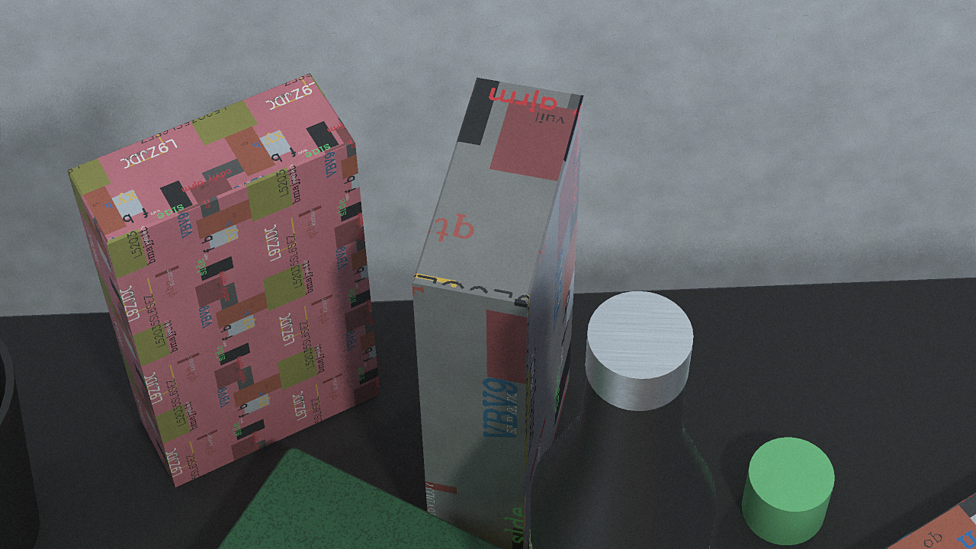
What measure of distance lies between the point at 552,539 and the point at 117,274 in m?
0.178

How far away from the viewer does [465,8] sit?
3.739ft

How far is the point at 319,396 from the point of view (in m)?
0.777

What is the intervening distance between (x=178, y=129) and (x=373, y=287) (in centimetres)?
70.2

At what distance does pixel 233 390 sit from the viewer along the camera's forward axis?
742mm

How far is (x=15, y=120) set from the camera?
47.39 inches

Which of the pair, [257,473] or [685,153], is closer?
[257,473]

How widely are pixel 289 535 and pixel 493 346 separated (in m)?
0.142

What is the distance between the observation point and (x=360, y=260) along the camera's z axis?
0.720m

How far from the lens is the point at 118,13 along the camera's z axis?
1130mm

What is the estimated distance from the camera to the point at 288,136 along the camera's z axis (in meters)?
0.666

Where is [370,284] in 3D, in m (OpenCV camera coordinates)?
(-0.084, 0.007, 1.365)

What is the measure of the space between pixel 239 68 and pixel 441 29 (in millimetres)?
129

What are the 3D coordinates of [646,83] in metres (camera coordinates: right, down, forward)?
(0.100, -0.121, 1.202)

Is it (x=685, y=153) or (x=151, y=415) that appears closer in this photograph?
(x=151, y=415)

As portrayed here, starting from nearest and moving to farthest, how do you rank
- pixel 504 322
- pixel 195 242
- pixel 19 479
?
pixel 504 322 → pixel 195 242 → pixel 19 479

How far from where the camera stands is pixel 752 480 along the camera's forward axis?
743 mm

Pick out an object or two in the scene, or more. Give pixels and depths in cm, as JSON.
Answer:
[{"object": "box", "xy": [498, 306], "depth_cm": 60.9}]
